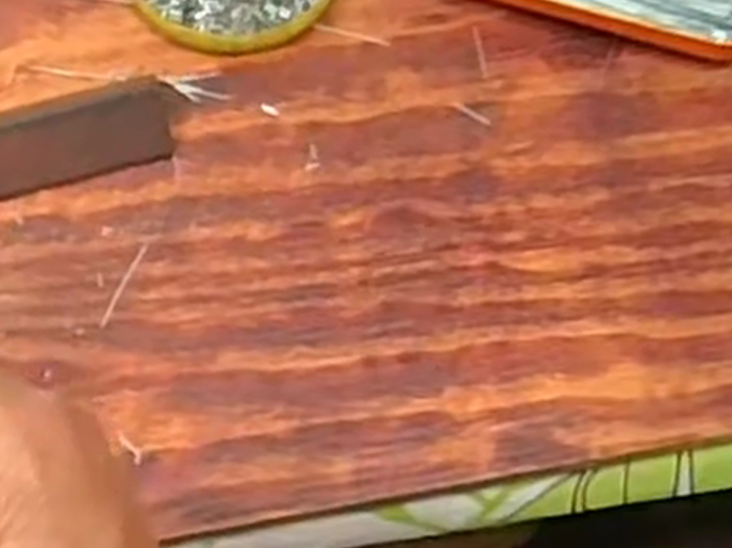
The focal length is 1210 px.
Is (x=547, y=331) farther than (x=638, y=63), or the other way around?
(x=638, y=63)

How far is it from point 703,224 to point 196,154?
18.3 centimetres

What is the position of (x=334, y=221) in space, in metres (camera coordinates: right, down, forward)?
(-0.011, -0.019, 0.427)

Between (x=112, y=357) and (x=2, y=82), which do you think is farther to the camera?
(x=2, y=82)

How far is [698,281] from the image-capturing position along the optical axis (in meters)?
0.42

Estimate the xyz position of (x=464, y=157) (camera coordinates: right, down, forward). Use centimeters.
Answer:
(3.6, -4.3, 44.3)

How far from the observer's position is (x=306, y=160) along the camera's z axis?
0.44 metres

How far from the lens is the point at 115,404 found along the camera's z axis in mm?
397

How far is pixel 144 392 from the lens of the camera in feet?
1.31

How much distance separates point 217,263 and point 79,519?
0.21m

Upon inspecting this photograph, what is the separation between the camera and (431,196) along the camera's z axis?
434 mm

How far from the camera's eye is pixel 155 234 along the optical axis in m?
0.42

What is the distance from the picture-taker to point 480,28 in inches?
18.26

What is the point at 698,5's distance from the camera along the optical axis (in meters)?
0.45

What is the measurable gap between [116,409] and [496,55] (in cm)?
19.3

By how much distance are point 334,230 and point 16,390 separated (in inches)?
8.49

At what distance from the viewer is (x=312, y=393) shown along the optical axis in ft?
1.32

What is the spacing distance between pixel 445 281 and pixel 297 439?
75 mm

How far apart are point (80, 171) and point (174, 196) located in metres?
0.04

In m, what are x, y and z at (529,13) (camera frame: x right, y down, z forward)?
(0.063, -0.101, 0.466)

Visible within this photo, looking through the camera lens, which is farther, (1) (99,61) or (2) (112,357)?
(1) (99,61)
